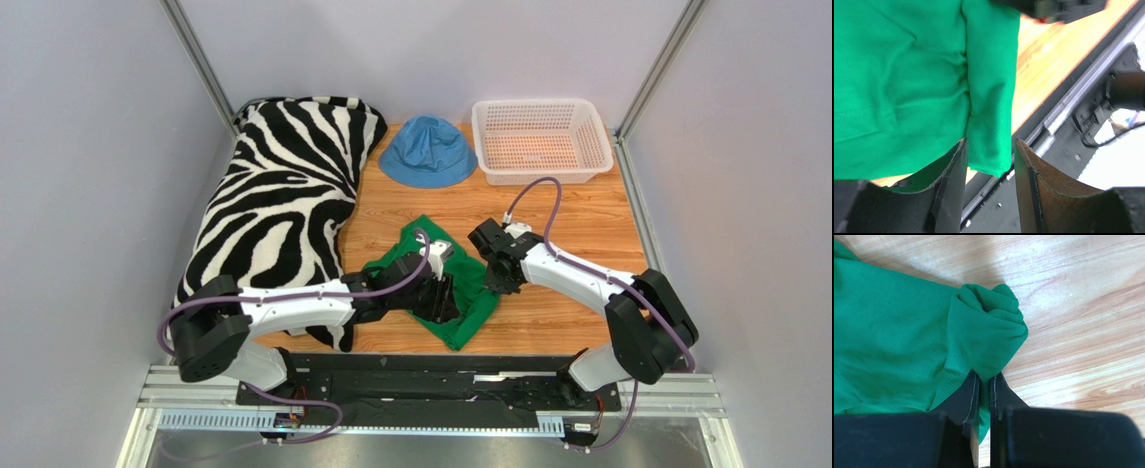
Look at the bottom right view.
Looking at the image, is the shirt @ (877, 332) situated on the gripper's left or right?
left
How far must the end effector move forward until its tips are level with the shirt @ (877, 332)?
2.7 centimeters
